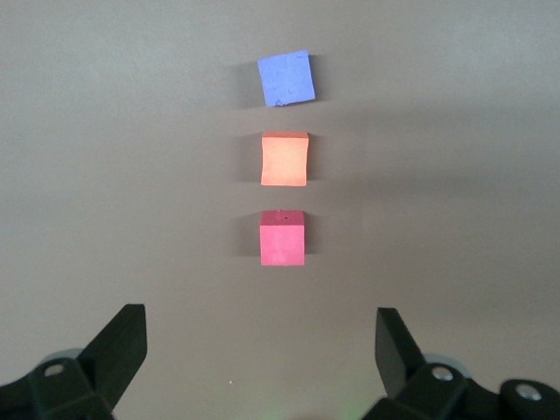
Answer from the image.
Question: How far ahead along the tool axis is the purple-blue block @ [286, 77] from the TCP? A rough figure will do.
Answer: Depth-wise, along the approach, the purple-blue block @ [286, 77] lies in front of the fingers by 33 centimetres.

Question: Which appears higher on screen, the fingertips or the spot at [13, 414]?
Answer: The fingertips are higher in the image.

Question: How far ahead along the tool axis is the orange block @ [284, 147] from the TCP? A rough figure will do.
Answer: Depth-wise, along the approach, the orange block @ [284, 147] lies in front of the fingers by 34 centimetres.

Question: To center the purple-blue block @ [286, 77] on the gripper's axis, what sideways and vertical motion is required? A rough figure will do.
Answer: The sideways and vertical offset from the gripper's axis to the purple-blue block @ [286, 77] is 1 centimetre to the right and 16 centimetres up.

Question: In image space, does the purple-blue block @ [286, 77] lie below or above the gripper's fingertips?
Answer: The purple-blue block @ [286, 77] appears above the gripper's fingertips in the 2D image.

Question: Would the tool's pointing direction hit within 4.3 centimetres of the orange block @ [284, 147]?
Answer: No.

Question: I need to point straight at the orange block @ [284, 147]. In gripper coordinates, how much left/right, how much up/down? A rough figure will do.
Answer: The alignment correction needed for the orange block @ [284, 147] in gripper coordinates is 1 centimetre right and 8 centimetres up.

